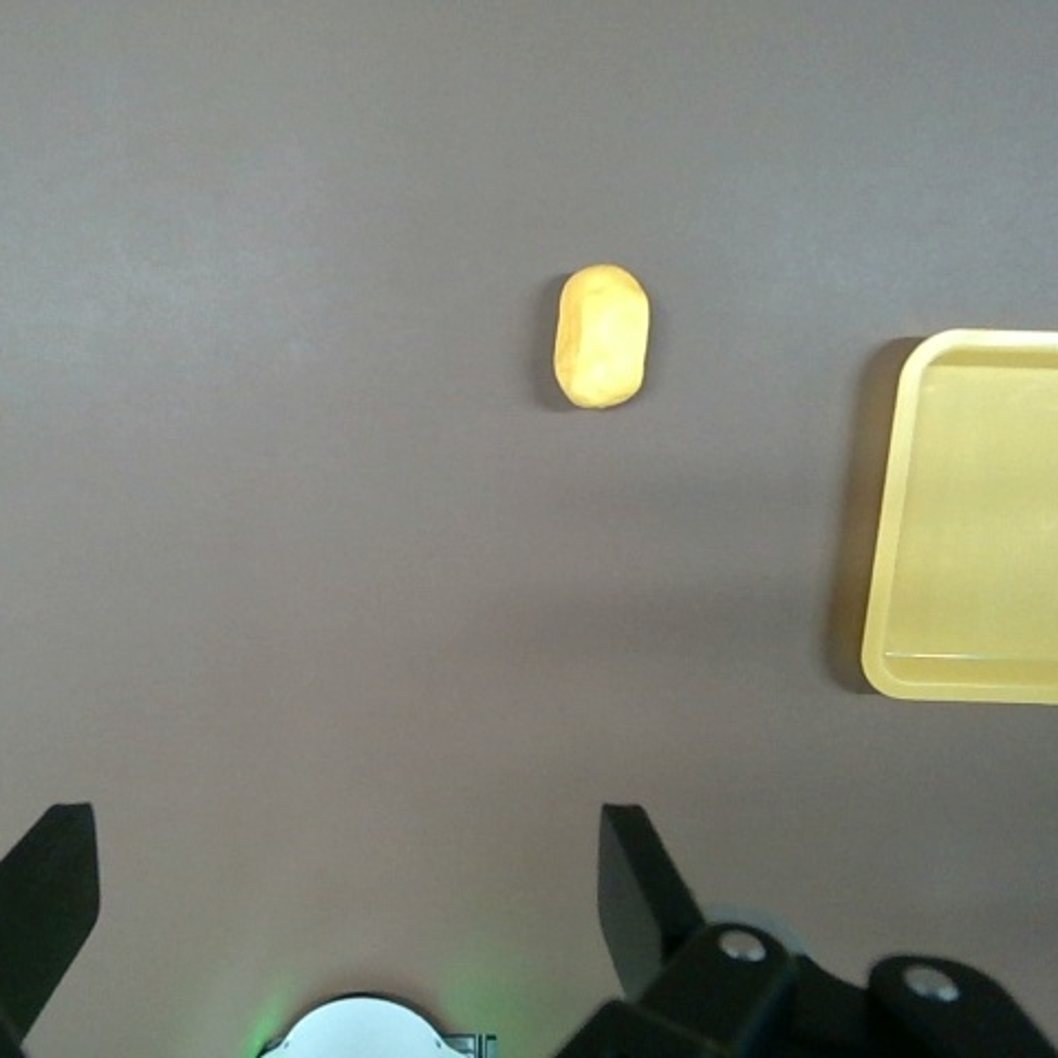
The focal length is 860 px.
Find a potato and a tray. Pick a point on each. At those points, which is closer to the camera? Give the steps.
Potato: at (605, 314), depth ≈ 52.0 cm
Tray: at (986, 571), depth ≈ 60.6 cm
Depths: 52.0 < 60.6
Closer to the camera: potato
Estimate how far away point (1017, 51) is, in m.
0.544
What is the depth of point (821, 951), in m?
0.666
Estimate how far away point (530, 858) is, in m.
0.662
